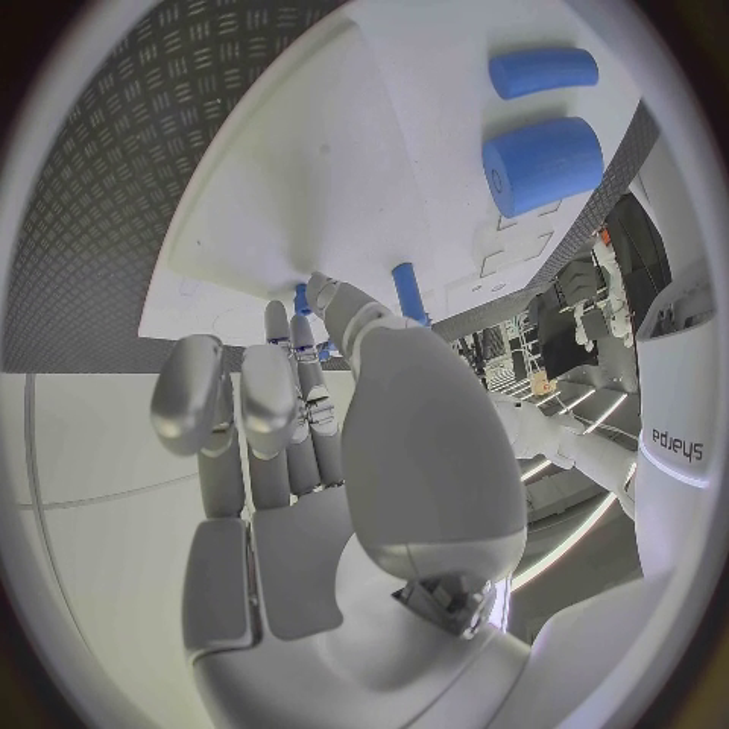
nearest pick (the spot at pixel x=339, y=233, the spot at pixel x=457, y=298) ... the spot at pixel x=339, y=233
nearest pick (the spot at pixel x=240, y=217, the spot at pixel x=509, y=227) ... the spot at pixel x=240, y=217
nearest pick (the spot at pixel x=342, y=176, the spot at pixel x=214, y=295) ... the spot at pixel x=342, y=176
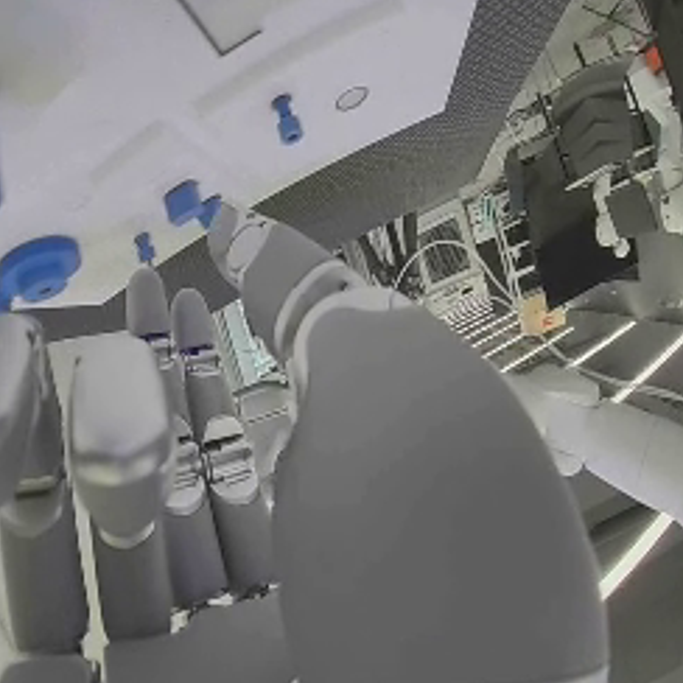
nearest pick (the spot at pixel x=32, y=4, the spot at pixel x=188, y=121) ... the spot at pixel x=32, y=4
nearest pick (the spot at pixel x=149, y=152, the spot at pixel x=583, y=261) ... the spot at pixel x=149, y=152
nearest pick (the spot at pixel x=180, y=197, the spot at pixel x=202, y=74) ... the spot at pixel x=202, y=74
